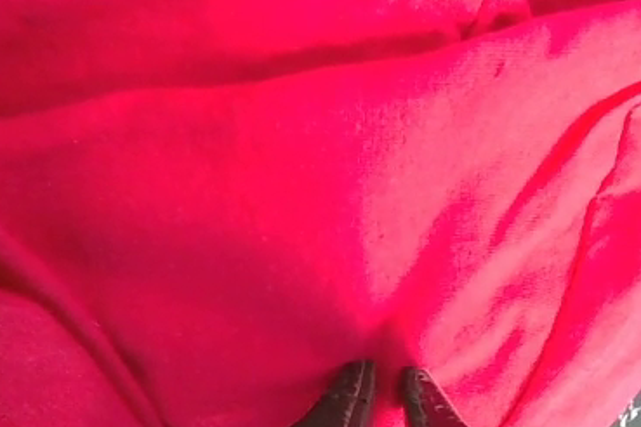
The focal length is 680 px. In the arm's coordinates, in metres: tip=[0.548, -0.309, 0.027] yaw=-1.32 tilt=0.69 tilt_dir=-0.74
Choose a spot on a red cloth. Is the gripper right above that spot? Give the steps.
Red cloth: at (195, 139)
Spot straight below the gripper: (384, 377)
Error right in the image: about -0.035 m
Error up in the image: about 0.058 m
Image right, in the arm's axes = (cos(yaw), sin(yaw)) = (cos(-1.32), sin(-1.32)) = (0.248, -0.969)
Image up, in the arm's axes = (-sin(yaw), cos(yaw)) = (0.969, 0.248)
Move = error right * image right + error up * image up = -0.035 * (0.248, -0.969) + 0.058 * (0.969, 0.248) = (0.048, 0.048) m
Target = tip + move = (0.548, -0.309) + (0.048, 0.048) = (0.596, -0.261) m
Distance to move = sqrt(0.048^2 + 0.048^2) = 0.068 m
Lined up (within 0.02 m)? 0.068 >= 0.02, so no
